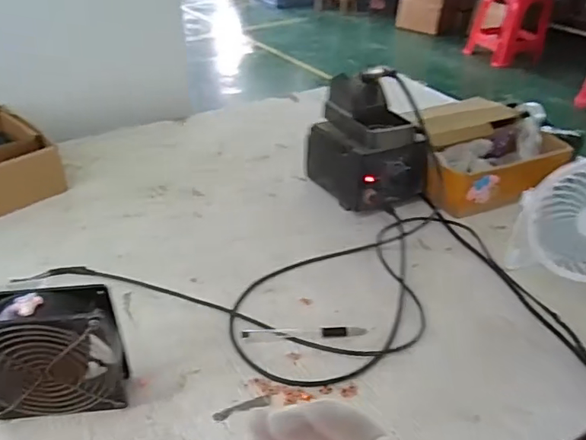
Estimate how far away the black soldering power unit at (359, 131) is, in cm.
72.9
